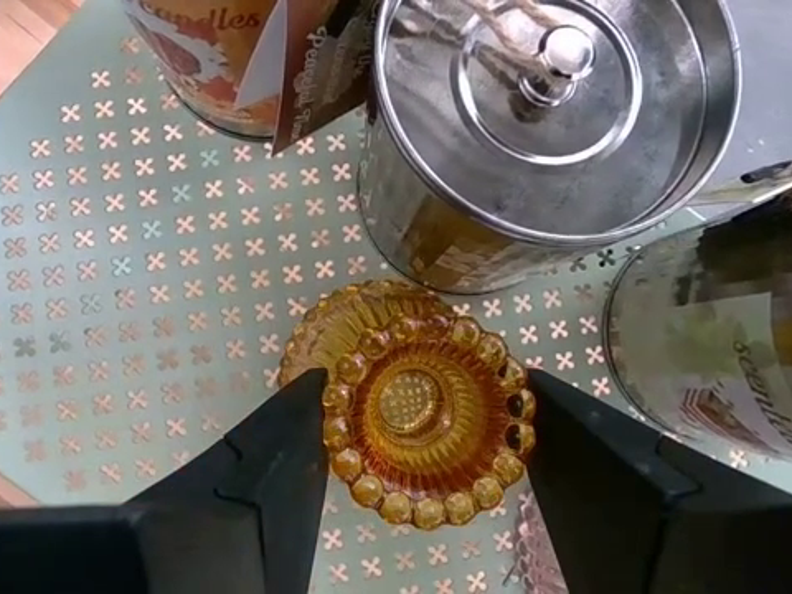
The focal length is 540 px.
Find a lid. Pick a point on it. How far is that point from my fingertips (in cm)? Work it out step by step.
Where the fingertips would meet: at (435, 390), depth ≈ 10.9 cm
Lid: at (560, 124), depth ≈ 10.9 cm
Ahead = object depth − fingertip depth = 10.9 − 10.9 = 0.0 cm
Right of the fingertips ≈ 2.5 cm
Down from the fingertips ≈ -5.4 cm
Straight-line distance = √(ahead² + right² + down²) = √(0.0² + 2.5² + (-5.4)²) = 6.0 cm
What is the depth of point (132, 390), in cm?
18.2
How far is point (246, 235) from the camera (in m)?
0.192
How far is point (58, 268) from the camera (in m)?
0.184
